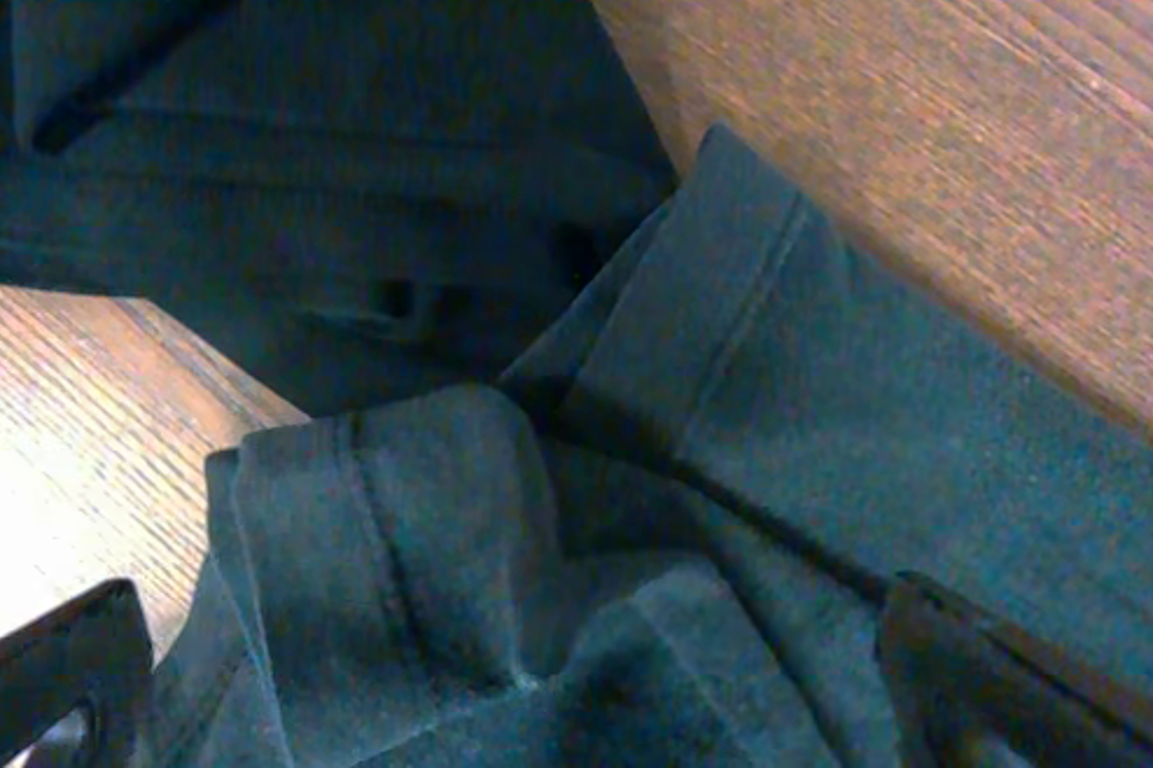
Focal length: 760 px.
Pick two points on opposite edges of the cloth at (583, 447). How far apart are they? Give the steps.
Actual size ≈ 16.9 cm
Edges: (241, 447), (1144, 447)
Size in pixels = 1144 − 241 = 903 px
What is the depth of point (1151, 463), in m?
0.143
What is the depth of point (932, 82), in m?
0.160
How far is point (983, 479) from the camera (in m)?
0.143
